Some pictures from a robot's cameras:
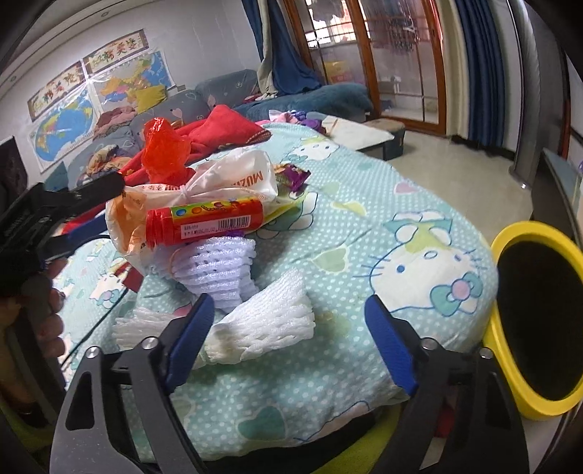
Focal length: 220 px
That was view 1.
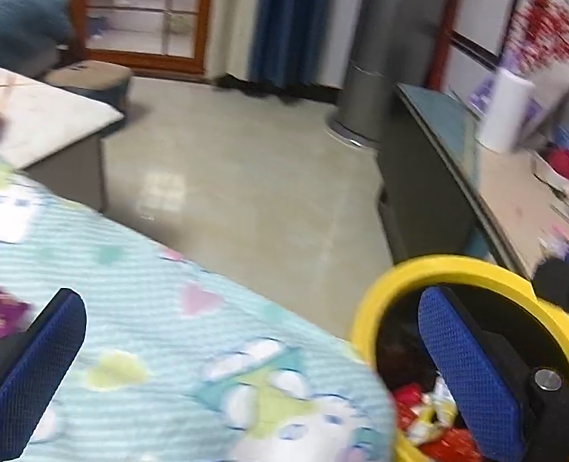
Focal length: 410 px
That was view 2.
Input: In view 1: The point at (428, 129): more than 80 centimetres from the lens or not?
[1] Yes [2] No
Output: [1] Yes
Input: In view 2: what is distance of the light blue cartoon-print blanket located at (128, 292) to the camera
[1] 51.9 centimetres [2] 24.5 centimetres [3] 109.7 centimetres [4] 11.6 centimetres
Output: [2] 24.5 centimetres
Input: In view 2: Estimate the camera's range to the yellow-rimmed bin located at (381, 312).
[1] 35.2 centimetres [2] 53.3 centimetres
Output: [1] 35.2 centimetres
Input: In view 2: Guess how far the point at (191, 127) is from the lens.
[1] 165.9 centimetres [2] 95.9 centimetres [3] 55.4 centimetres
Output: [1] 165.9 centimetres
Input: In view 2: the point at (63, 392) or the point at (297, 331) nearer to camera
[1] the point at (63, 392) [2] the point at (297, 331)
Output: [1] the point at (63, 392)
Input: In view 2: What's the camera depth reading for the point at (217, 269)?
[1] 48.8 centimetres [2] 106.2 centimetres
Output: [2] 106.2 centimetres
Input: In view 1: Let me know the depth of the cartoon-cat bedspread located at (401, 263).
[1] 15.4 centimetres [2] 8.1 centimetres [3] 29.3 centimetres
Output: [1] 15.4 centimetres
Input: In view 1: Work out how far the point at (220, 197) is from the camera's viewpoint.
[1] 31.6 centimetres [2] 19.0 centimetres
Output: [2] 19.0 centimetres
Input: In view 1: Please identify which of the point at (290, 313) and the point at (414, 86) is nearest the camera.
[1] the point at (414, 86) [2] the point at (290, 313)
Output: [2] the point at (290, 313)
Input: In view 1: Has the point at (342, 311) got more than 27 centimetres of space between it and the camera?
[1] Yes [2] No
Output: [2] No
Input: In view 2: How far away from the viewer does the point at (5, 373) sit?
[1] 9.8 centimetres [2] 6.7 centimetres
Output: [2] 6.7 centimetres
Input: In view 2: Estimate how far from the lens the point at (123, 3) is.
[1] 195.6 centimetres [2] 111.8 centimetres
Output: [1] 195.6 centimetres
